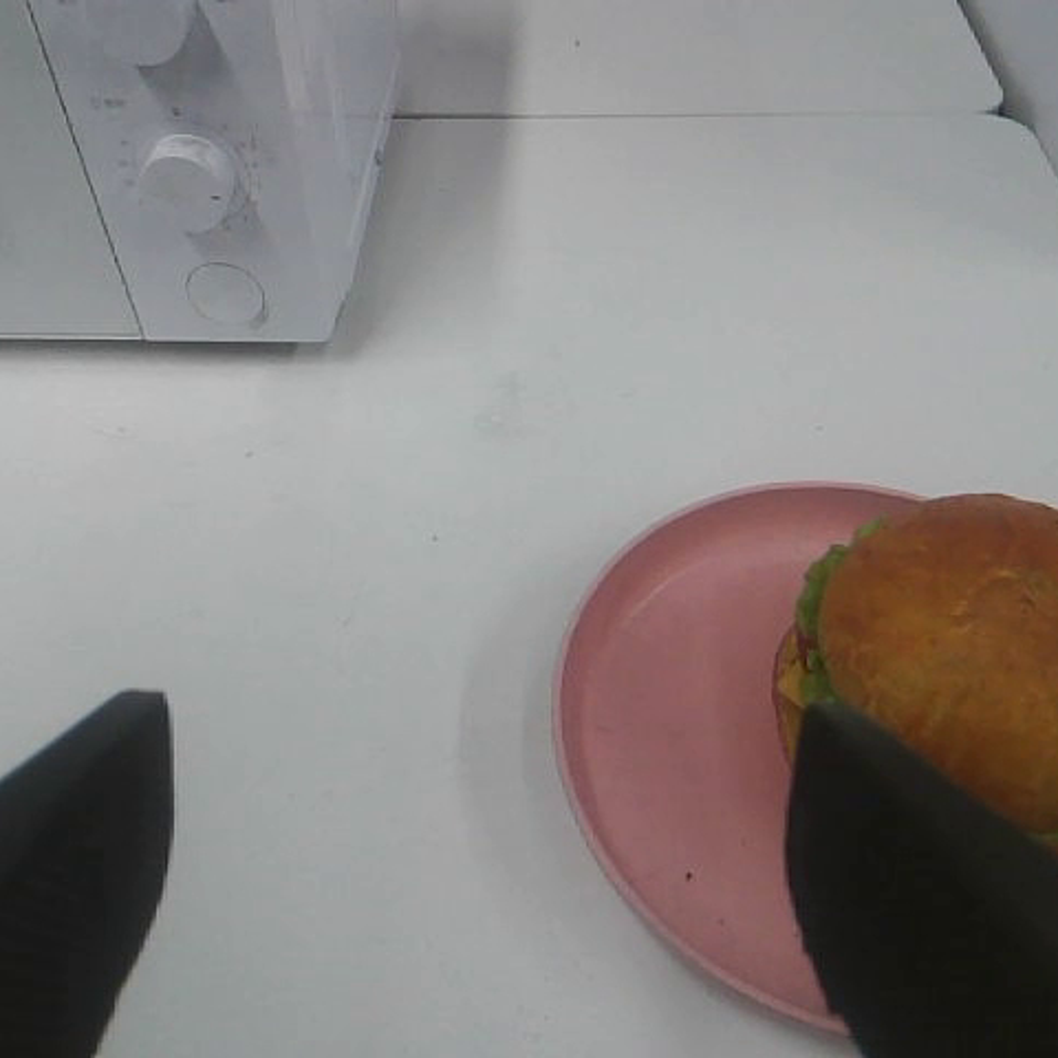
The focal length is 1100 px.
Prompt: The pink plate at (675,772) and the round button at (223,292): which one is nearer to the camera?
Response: the pink plate

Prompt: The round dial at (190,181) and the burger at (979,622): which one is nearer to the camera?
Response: the burger

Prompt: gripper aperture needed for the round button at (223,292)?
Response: about 3.4 cm

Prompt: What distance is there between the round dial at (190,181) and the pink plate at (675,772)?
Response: about 29.5 cm

